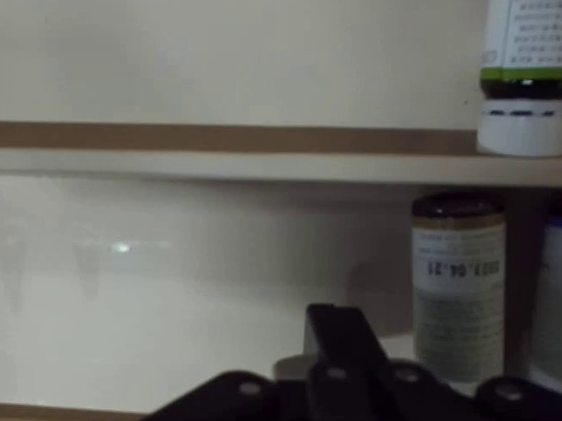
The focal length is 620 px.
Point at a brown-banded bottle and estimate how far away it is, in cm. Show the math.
Pixel: (458, 297)
Edge pixels: (413, 289), (504, 287)
Span in pixels = √((504 - 413)² + (289 - 287)²) = 91 px
Physical span ≈ 2.4 cm
Distance from the camera = focal length × physical span / span in pixels = 620 × 2.4 / 91 = 16.4 cm
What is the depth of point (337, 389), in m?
0.121
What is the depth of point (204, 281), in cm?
19.2
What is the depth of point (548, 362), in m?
0.172
